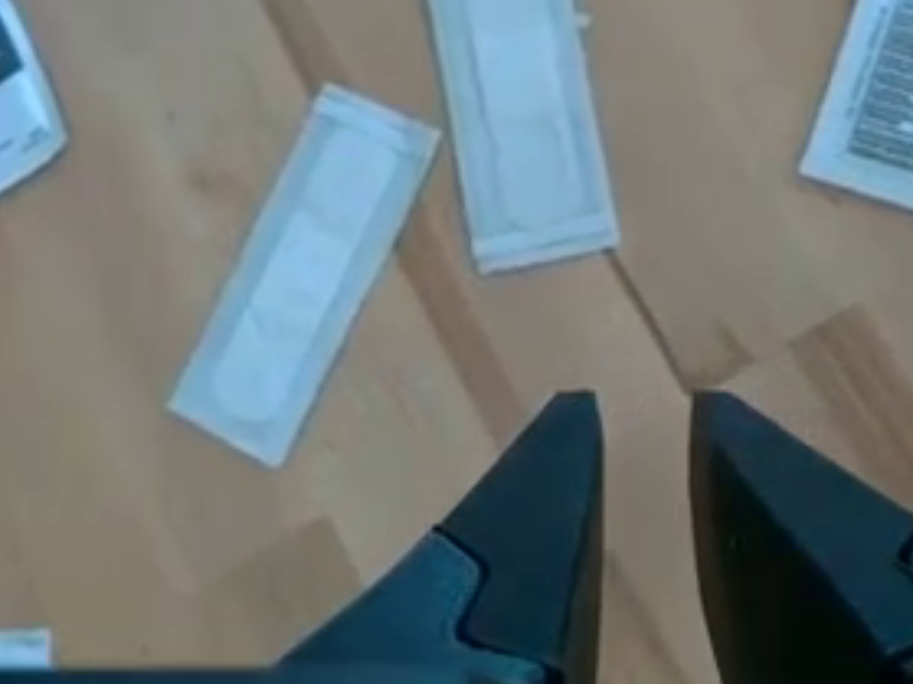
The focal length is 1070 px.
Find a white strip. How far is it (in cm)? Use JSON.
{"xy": [319, 247], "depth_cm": 26.0}
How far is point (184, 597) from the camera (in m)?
0.25
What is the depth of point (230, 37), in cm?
27.2
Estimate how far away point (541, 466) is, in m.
0.09
